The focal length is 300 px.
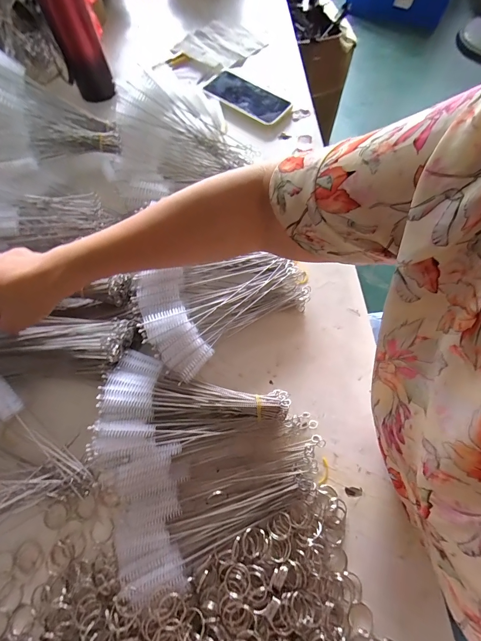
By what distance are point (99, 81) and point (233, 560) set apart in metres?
0.758

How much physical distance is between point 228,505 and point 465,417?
23.6 cm

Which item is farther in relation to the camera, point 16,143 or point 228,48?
point 228,48

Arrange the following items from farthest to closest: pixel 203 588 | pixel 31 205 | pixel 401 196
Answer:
pixel 31 205 > pixel 203 588 > pixel 401 196

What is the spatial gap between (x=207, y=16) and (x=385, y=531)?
113.8cm

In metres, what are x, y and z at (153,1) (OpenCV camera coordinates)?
(-0.205, -0.749, 0.709)

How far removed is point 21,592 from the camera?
0.979 ft

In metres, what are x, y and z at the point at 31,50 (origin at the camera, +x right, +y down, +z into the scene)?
(-0.334, -0.430, 0.482)

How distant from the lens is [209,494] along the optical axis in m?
0.318

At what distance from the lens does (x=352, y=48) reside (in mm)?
1067

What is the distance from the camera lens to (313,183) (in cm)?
22.6

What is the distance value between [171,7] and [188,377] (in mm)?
899

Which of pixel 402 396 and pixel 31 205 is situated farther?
pixel 31 205

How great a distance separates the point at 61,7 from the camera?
43.9cm

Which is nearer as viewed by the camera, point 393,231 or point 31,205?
point 393,231

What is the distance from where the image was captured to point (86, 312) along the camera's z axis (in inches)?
15.30

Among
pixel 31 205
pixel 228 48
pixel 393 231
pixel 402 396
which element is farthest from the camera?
pixel 228 48

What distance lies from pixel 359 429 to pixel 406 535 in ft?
0.365

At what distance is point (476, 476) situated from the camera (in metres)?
0.193

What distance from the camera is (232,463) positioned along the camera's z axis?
0.334m

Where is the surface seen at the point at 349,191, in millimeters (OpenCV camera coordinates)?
(75, -89, 209)

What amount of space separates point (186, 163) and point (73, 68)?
27.4 cm

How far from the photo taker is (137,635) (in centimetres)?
27.1
